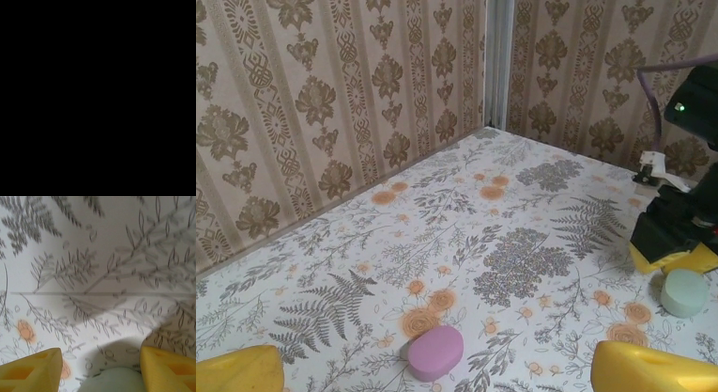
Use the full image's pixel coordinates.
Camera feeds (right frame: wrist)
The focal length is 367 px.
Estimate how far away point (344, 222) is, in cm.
57.1
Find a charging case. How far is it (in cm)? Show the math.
Position in the image: (437, 353)
Endpoints: (410, 368), (461, 337)
Size in the image = sqrt((461 - 410)**2 + (368 - 337)**2) = 60 px
True size ~ 5.9 cm
Depth = focal length * true size / size in the image = 367 * 5.9 / 60 = 36.1 cm
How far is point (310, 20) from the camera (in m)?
0.50
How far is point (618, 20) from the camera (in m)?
0.60
